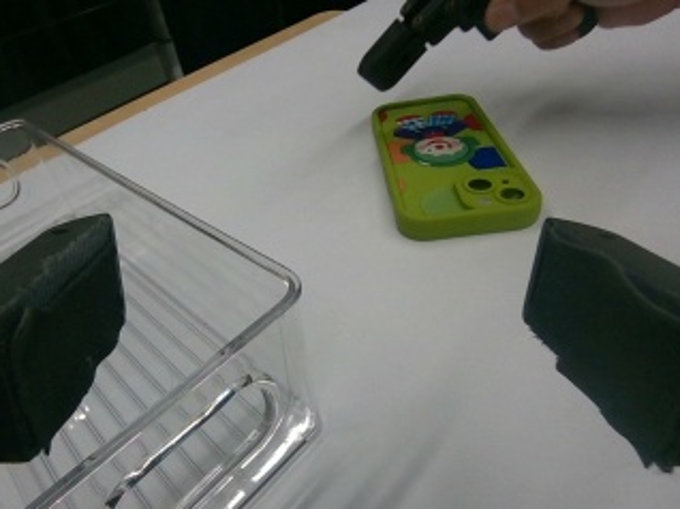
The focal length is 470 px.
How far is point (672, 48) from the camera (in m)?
0.378
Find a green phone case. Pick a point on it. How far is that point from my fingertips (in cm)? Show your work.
Where the fingertips would meet: pixel (332, 265), depth: about 11.2 cm
Green phone case: pixel (462, 187), depth: about 26.0 cm
Forward = object depth - fingertip depth = 26.0 - 11.2 = 14.8 cm
Right of the fingertips: about 8.7 cm
Down from the fingertips: about -4.1 cm
Straight-line distance = sqrt(forward^2 + right^2 + down^2) = sqrt(14.8^2 + 8.7^2 + (-4.1)^2) = 17.7 cm
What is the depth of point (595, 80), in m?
0.360
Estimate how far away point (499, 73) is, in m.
0.398
